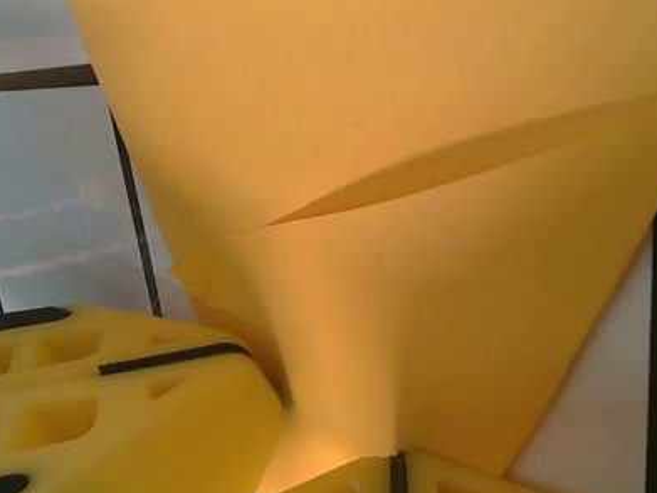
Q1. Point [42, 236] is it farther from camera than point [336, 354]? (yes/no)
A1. yes

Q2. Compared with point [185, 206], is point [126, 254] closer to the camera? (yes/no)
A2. no

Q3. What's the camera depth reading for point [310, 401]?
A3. 104 mm

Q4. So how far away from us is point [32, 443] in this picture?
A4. 93 mm

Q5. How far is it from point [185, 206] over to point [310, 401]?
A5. 39 mm

